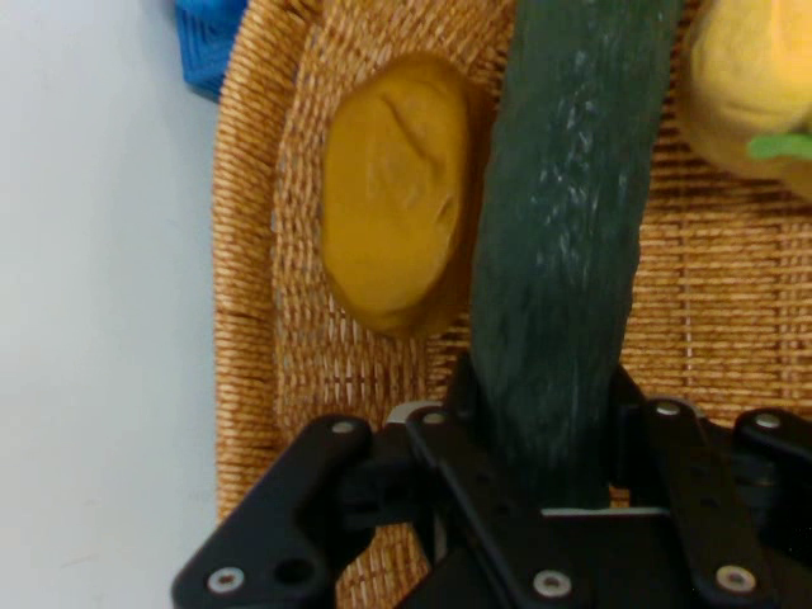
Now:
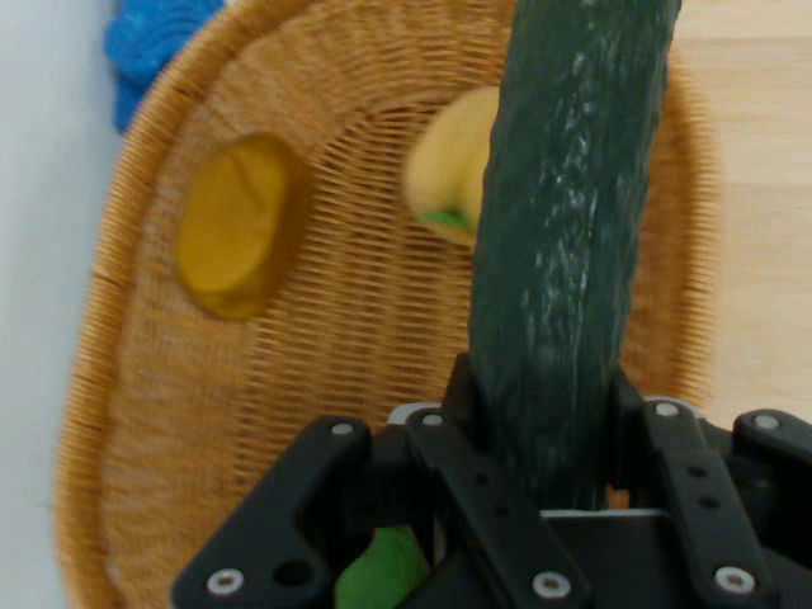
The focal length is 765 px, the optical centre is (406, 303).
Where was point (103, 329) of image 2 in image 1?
[244, 385]
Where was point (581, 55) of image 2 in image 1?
moved
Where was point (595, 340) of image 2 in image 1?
moved
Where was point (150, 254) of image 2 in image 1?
[283, 261]
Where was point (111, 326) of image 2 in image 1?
[254, 379]
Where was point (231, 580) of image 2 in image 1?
on the gripper
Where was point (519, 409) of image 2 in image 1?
moved
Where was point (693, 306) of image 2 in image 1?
out of view
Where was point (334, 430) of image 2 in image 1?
on the gripper
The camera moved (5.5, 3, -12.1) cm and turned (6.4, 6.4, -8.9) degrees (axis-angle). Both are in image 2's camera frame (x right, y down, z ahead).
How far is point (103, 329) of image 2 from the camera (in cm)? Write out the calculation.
Same point in image 1: (244, 385)
Lens distortion: small
Without the rotation = (244, 385) rotated by (-6.4, -6.4, 8.9) degrees = (131, 442)
Disparity in y = 442 − 329 = 113 px
Pixels from centre = 442 − 303 = 139 px
Depth = (focal length × move down − pixels from centre × move ahead) ÷ disparity = (765 × 3 − 139 × (-12.1)) ÷ 113 = (2295 − (-1681.9)) ÷ 113 = 3976.9 ÷ 113 = 35.2 cm
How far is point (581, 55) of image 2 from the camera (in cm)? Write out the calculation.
Same point in image 1: it moved, so can't triangulate
Depth by eye ≈ 15.4 cm
